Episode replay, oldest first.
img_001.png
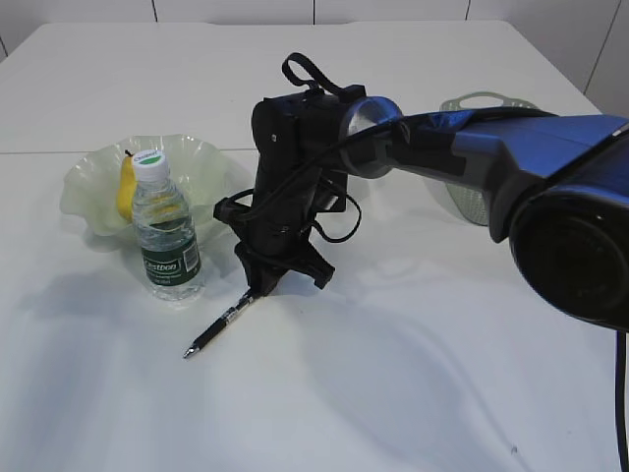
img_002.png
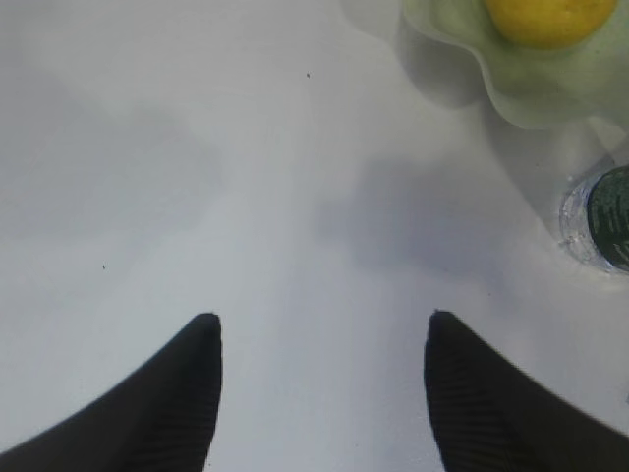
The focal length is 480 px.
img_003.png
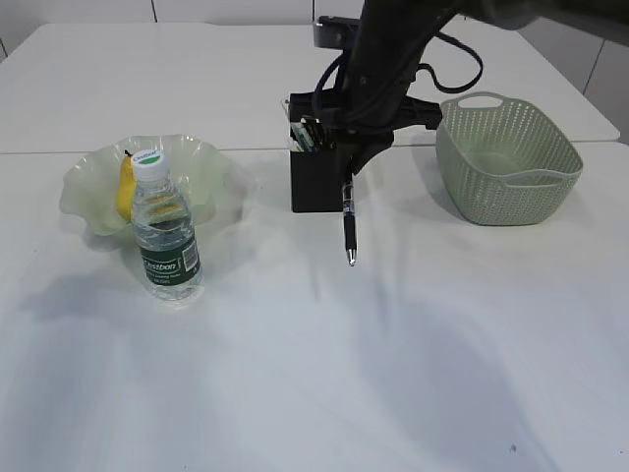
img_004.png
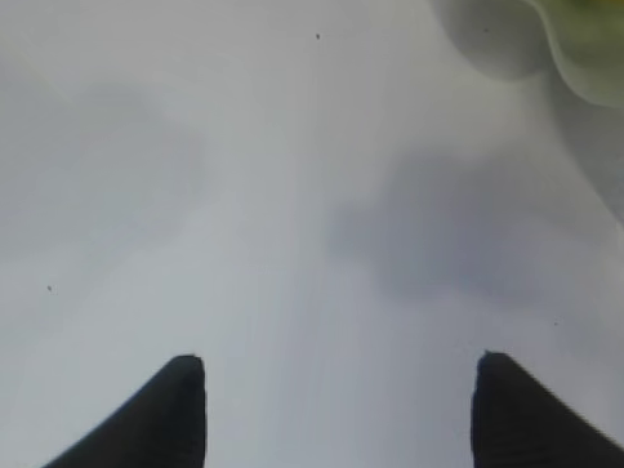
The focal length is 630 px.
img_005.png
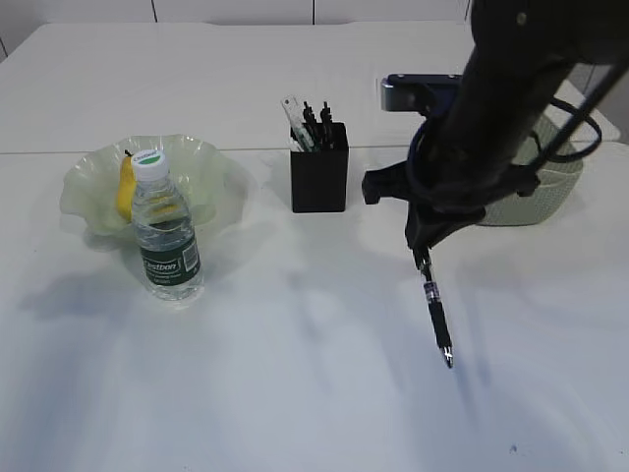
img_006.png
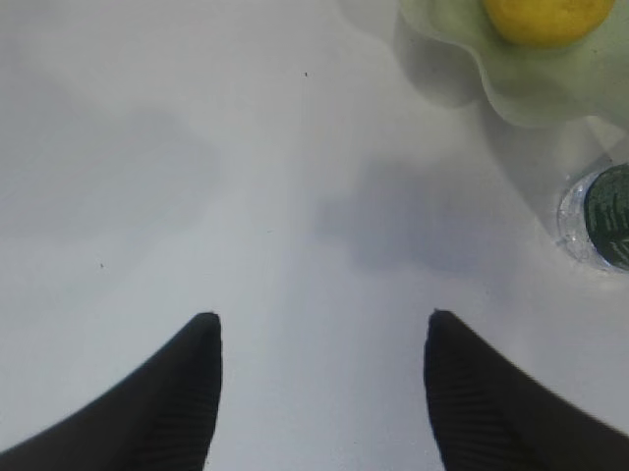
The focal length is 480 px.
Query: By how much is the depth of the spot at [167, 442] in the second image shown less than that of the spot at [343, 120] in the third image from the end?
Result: 18.5 cm.
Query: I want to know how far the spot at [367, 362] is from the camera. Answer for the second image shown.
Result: 25.3 cm.
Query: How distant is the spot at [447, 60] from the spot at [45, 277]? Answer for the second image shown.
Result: 24.5 cm.
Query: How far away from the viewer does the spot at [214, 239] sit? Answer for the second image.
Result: 25.4 cm.
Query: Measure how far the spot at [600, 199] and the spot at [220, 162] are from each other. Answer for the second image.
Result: 19.2 cm.
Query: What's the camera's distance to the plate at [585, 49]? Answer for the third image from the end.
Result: 27.1 cm.
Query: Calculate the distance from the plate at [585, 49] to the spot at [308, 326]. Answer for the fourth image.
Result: 16.7 cm.
